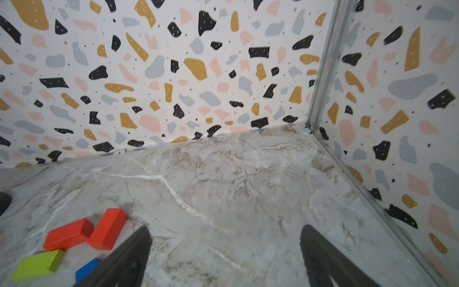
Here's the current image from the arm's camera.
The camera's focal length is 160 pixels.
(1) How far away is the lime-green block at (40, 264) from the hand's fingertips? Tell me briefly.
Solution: Straight-line range from the fingertips to the lime-green block at (40, 264): 39.0 cm.
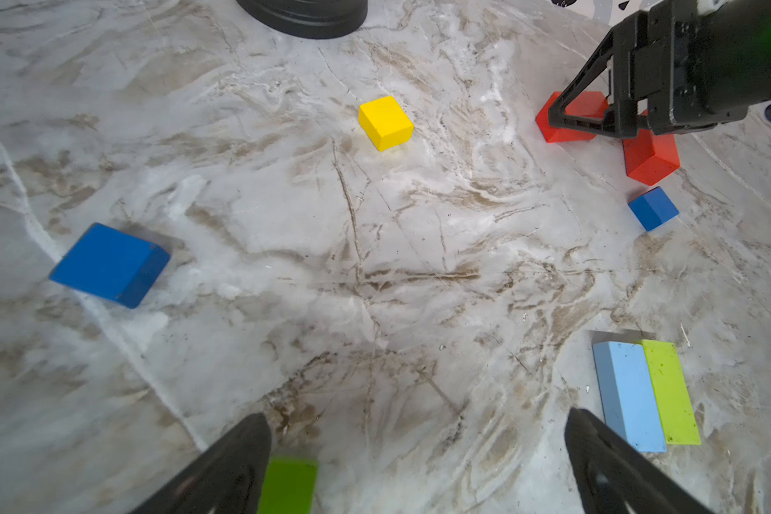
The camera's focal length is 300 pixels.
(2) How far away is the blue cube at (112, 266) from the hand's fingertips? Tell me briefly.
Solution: Straight-line range from the fingertips to the blue cube at (112, 266): 16.0 cm.
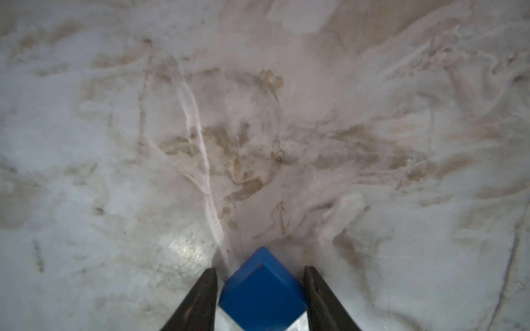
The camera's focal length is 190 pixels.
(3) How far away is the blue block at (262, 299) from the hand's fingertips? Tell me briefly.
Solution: Straight-line range from the fingertips to the blue block at (262, 299): 1.1 cm.
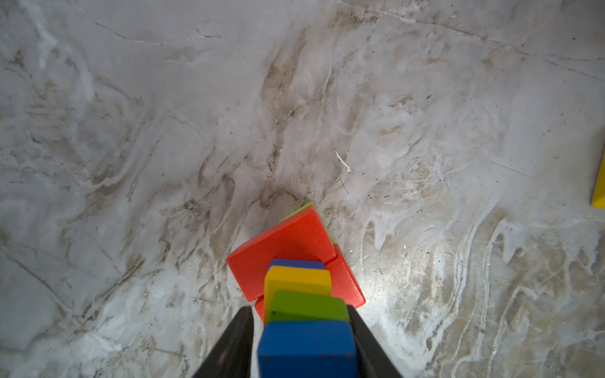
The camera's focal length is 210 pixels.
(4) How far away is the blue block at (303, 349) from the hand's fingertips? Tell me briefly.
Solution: Straight-line range from the fingertips to the blue block at (303, 349): 3.2 cm.
